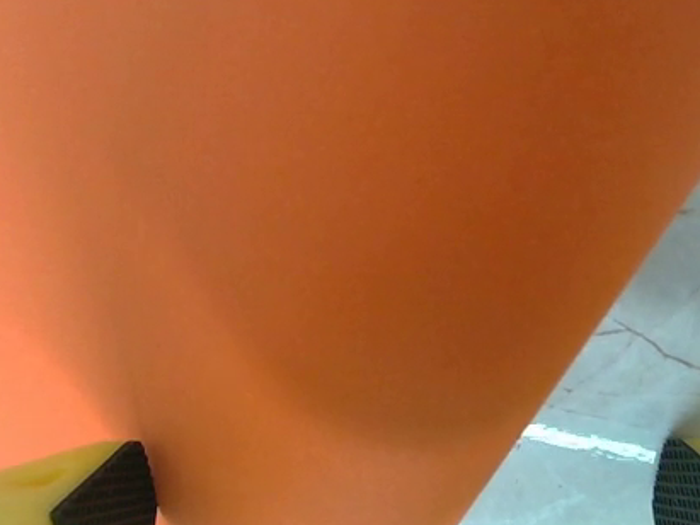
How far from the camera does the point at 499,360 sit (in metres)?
0.086

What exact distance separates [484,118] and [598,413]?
0.046 metres

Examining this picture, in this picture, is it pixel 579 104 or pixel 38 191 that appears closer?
pixel 579 104

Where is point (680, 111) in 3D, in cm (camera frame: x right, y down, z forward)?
(3.3, -1.5, 6.3)

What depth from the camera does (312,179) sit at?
0.077 m

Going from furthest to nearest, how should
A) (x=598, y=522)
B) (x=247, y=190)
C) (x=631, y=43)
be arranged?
(x=598, y=522), (x=247, y=190), (x=631, y=43)

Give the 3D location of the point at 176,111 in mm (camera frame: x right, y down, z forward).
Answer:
(-20, -18, 78)

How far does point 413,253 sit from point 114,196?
0.128 ft

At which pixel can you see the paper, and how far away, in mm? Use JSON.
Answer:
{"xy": [332, 120], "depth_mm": 73}

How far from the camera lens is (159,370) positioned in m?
0.101

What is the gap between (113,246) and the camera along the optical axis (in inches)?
3.60

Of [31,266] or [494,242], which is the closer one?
[494,242]

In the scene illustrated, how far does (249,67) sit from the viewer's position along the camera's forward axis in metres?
0.072

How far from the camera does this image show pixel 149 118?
7.9cm

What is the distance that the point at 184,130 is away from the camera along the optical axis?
0.258ft

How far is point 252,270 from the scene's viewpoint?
0.086m

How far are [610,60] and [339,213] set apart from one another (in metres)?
0.034

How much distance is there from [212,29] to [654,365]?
0.067 metres
